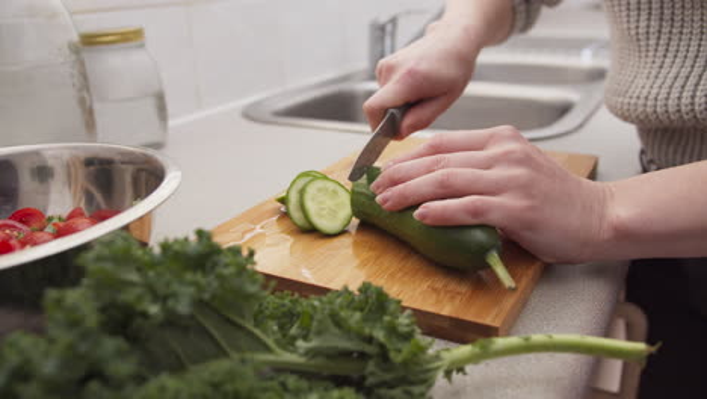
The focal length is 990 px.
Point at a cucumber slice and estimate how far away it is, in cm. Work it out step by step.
Location: (296, 201)
Edges: (299, 228), (301, 173)
Size in pixels = √((301 − 299)² + (228 − 173)²) = 55 px
Physical size ≈ 4.7 cm
Depth = focal length × physical size / size in pixels = 990 × 4.7 / 55 = 84.6 cm
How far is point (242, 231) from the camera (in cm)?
83.3
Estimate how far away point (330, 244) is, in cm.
81.2
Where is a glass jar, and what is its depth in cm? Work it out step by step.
Location: (126, 88)
Edges: (106, 30), (144, 145)
Size in pixels = √((144 − 106)² + (145 − 30)²) = 121 px
Physical size ≈ 12.6 cm
Depth = focal length × physical size / size in pixels = 990 × 12.6 / 121 = 103.1 cm
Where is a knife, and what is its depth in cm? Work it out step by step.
Location: (378, 141)
Edges: (351, 180), (405, 105)
Size in pixels = √((405 − 351)² + (180 − 105)²) = 92 px
Physical size ≈ 8.3 cm
Depth = focal length × physical size / size in pixels = 990 × 8.3 / 92 = 89.3 cm
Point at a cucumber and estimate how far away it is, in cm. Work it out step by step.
Location: (429, 236)
Edges: (351, 195), (514, 281)
Size in pixels = √((514 − 351)² + (281 − 195)²) = 184 px
Physical size ≈ 13.9 cm
Depth = focal length × physical size / size in pixels = 990 × 13.9 / 184 = 74.8 cm
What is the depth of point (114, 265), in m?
0.557
